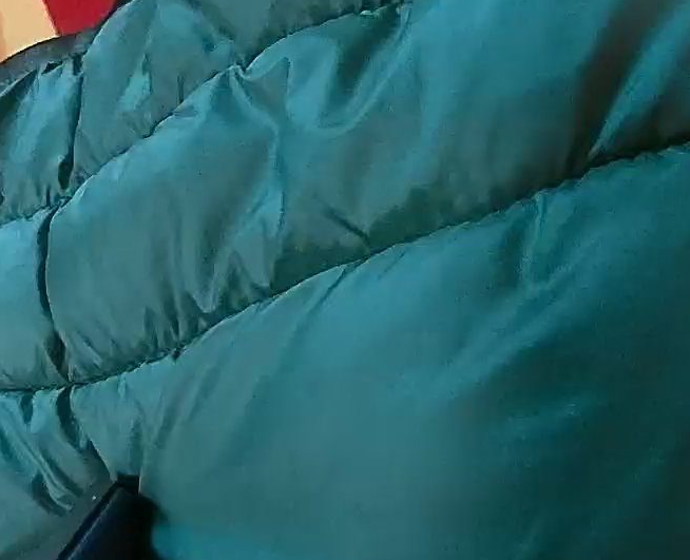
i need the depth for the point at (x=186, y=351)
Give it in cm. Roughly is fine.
That's 10 cm.
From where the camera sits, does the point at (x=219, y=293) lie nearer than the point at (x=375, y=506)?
No
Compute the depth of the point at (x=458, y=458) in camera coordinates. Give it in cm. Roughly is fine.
Around 7 cm.
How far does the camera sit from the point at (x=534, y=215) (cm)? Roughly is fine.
The depth is 7 cm.
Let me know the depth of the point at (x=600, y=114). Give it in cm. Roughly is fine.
Somewhere near 7 cm.
